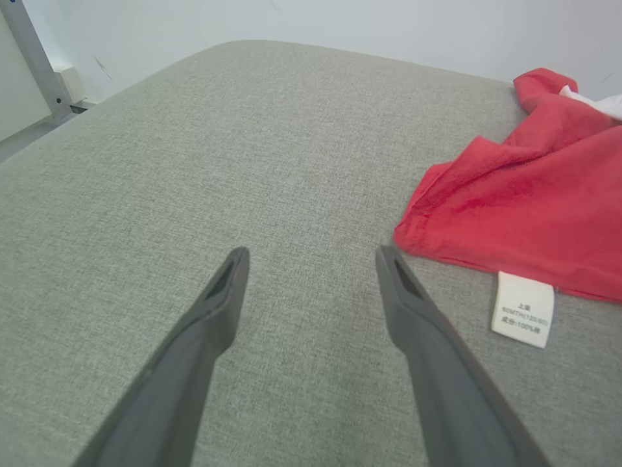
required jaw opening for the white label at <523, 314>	29 millimeters
